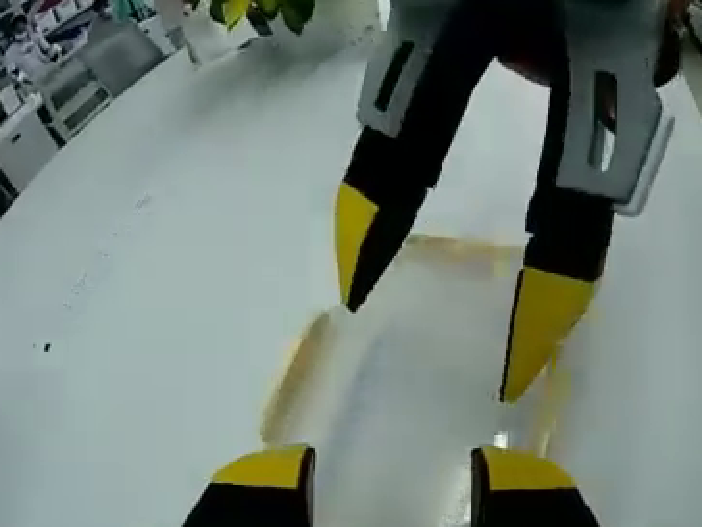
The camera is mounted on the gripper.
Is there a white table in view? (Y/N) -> Y
